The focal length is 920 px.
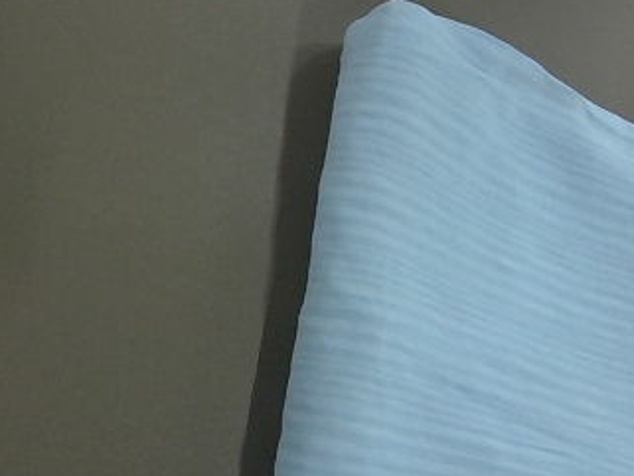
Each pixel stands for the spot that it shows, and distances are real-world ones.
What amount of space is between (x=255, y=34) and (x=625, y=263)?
0.571ft

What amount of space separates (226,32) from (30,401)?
0.423 ft

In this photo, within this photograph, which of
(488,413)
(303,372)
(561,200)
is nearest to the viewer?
(303,372)

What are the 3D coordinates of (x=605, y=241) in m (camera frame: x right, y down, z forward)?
(0.110, 0.001, 0.365)

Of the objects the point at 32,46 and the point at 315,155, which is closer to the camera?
the point at 32,46

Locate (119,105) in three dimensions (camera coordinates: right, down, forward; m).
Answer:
(-0.058, -0.039, 0.267)

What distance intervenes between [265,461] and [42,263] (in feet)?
0.293

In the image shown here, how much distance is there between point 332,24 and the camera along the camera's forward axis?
315mm

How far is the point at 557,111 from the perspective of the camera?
1.148ft

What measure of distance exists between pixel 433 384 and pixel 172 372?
0.088 m

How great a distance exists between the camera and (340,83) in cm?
29.9

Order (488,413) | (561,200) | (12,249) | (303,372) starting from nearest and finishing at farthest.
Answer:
(12,249) → (303,372) → (488,413) → (561,200)

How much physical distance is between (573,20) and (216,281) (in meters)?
0.196

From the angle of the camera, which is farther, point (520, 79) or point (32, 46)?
point (520, 79)

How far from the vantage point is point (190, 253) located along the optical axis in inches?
10.77

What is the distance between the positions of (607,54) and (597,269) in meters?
0.091

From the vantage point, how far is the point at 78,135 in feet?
0.847

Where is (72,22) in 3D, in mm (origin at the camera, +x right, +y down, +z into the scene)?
(-72, -63, 262)

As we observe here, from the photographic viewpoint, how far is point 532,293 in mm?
345

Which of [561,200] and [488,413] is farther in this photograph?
[561,200]

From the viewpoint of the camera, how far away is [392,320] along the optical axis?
294mm

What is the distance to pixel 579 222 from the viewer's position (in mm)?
358

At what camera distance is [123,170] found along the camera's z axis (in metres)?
0.265
